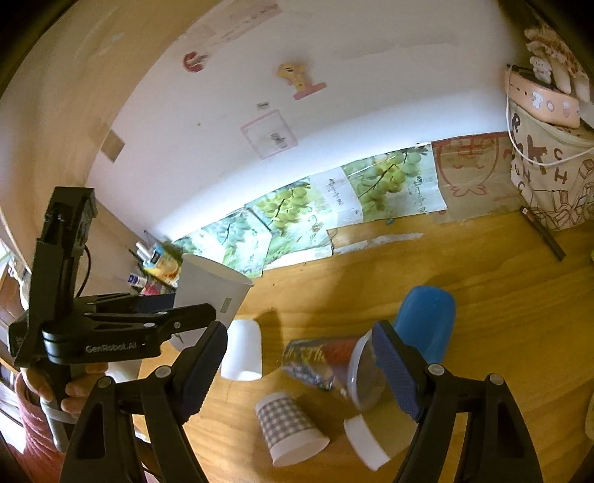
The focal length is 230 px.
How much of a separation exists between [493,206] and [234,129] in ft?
1.46

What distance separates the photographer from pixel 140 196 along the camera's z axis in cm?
45.6

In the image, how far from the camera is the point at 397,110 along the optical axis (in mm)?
253

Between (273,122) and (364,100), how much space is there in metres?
0.14

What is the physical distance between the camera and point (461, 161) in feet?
0.95

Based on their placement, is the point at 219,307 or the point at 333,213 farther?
the point at 333,213

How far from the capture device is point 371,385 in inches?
7.68

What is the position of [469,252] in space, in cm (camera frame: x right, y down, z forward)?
(24.2, -1.5, 26.4)

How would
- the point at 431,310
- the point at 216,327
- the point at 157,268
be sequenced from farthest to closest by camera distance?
1. the point at 157,268
2. the point at 431,310
3. the point at 216,327

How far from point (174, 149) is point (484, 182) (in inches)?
22.83

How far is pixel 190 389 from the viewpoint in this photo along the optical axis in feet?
0.22

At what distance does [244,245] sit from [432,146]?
0.47m

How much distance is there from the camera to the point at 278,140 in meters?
0.33

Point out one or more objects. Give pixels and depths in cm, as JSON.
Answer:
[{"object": "plain white cup", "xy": [243, 349], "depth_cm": 31.3}, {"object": "checked cup", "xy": [289, 427], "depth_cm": 20.4}, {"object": "blue cup", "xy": [427, 326], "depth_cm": 20.2}]

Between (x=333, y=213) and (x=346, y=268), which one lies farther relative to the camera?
(x=333, y=213)

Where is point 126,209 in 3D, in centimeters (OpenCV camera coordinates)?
(-49.6, -15.1, 49.7)

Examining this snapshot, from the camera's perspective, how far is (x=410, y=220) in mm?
350

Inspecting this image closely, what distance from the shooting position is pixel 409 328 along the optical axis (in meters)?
0.21
